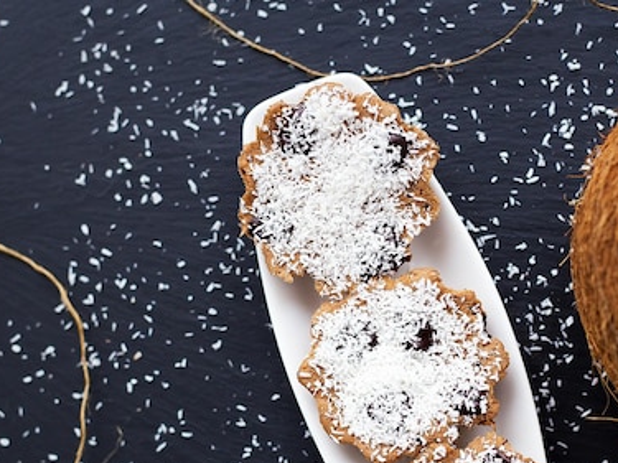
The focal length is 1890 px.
<question>What does the muffin at pixel (337, 188) measure across? Use mm. Roughly is fine. Tell me briefly.</question>
<answer>I'd put it at 68mm.</answer>
<question>Estimate, in the real 3D scene, the distance from the white ceramic dish at pixel (455, 272) to the muffin at pixel (337, 188). Use mm. Roughly is fine. Tell me briefly.</question>
<answer>Estimated: 52mm.</answer>
<question>Looking at this photo, what's the depth of the muffin at pixel (337, 188)? Use mm. Roughly is fine. Tell me briefly.</question>
<answer>Depth: 634mm.</answer>
